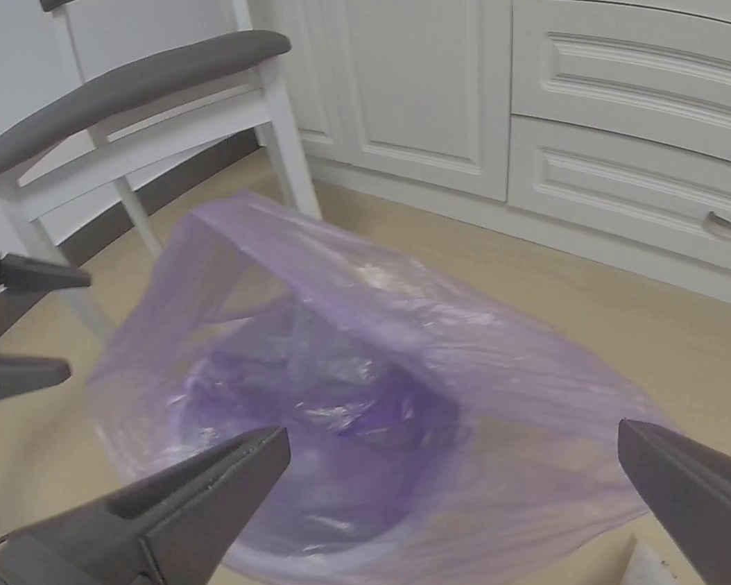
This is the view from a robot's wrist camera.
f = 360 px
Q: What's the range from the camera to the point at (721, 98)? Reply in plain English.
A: The camera is 0.264 m from the point at (721, 98).
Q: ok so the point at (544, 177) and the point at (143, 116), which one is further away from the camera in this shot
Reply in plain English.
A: That's the point at (544, 177).
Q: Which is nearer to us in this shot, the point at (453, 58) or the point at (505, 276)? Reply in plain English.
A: The point at (453, 58), it seems.
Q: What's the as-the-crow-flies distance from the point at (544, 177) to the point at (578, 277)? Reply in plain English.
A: About 0.190 m.
